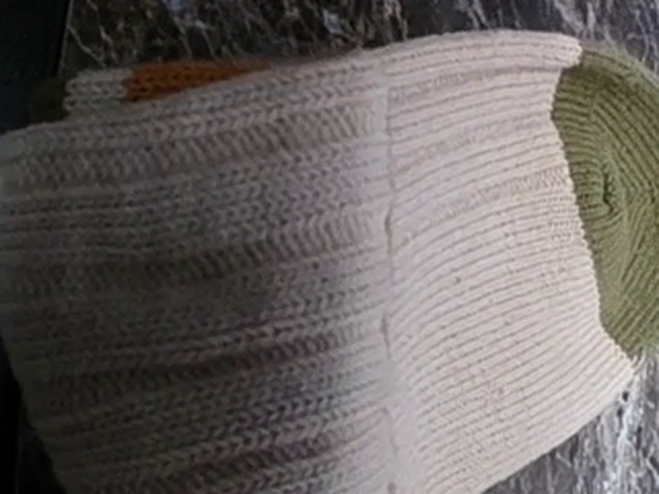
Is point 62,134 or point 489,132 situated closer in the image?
point 62,134

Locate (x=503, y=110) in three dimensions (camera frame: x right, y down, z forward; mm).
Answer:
(29, -22, 112)

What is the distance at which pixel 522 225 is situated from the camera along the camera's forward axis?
117 millimetres

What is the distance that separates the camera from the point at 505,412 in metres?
0.115

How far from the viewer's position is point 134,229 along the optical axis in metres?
0.071

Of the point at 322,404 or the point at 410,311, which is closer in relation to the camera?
the point at 322,404

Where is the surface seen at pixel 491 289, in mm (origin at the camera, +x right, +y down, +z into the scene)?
(26, 6, 112)

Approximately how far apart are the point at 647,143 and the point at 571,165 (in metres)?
0.020

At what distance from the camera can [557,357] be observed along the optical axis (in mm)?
122

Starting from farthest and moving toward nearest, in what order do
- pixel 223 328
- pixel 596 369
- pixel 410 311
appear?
pixel 596 369, pixel 410 311, pixel 223 328

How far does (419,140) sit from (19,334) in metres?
0.060

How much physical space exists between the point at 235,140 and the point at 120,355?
25 millimetres

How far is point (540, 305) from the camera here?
4.69 inches

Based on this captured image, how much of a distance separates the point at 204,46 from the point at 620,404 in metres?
0.113

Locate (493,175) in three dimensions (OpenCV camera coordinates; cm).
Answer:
(2.6, -1.1, 11.2)

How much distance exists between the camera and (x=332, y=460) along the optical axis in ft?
0.232

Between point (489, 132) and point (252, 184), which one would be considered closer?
point (252, 184)

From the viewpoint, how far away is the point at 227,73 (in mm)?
77

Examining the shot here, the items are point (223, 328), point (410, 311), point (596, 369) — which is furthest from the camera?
point (596, 369)

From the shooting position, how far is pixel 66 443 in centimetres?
6.9

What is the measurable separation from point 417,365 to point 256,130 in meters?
0.046

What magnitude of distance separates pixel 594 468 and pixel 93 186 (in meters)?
0.120

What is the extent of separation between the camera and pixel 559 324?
122mm
